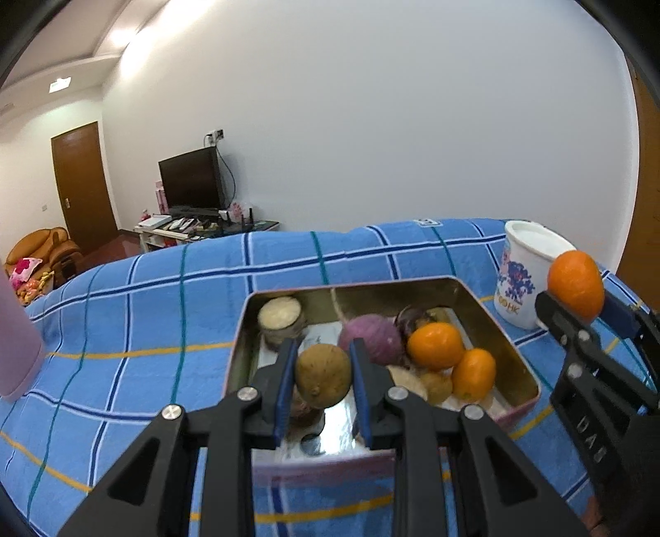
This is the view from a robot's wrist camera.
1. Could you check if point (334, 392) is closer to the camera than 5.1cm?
no
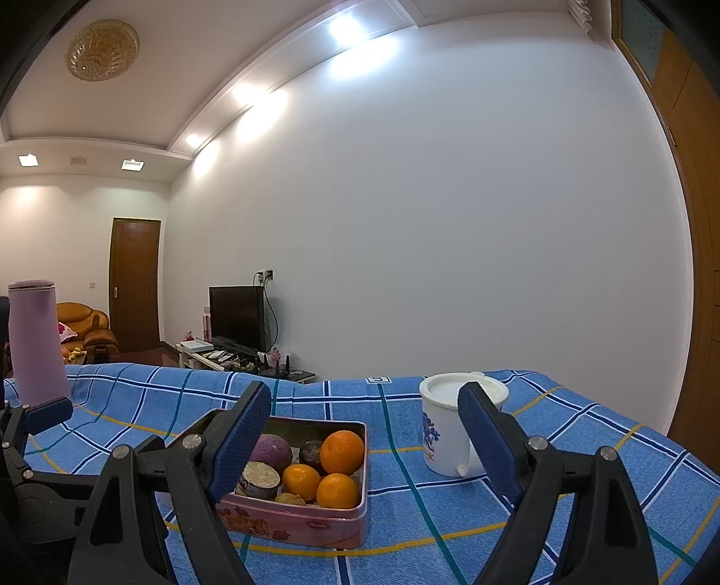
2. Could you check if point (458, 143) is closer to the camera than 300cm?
yes
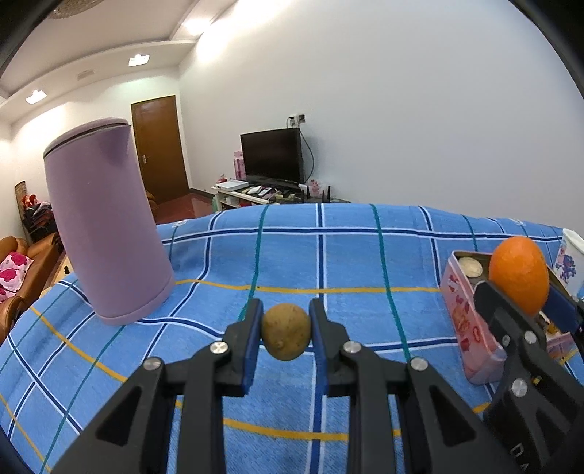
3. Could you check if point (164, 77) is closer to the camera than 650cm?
yes
